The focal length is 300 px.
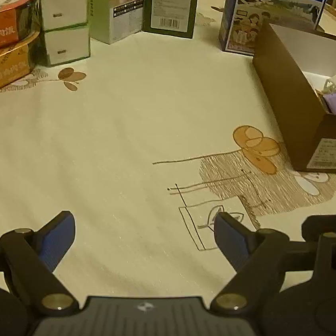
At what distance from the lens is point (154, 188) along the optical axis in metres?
0.399

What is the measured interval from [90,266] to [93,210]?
76mm

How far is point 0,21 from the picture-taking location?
1.322 feet

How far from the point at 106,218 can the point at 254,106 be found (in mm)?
357

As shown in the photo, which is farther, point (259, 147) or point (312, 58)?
point (312, 58)

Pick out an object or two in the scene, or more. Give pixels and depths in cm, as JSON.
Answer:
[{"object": "dark green box", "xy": [170, 0], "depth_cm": 63.7}]

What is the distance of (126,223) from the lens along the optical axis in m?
0.359

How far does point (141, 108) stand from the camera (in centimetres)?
50.6

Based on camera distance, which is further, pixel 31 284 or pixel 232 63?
pixel 232 63

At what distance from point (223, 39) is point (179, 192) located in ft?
1.485

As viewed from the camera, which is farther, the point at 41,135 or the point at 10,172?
the point at 41,135

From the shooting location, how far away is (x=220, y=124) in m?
0.502

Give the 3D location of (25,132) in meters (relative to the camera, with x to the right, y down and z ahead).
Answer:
(-0.230, -0.055, 0.437)

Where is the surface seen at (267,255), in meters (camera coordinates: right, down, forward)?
(0.031, 0.027, 0.085)

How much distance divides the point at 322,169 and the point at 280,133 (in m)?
0.104

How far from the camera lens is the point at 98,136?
1.478 ft

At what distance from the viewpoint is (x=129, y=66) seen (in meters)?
0.594

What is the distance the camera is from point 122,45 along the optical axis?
2.135 ft
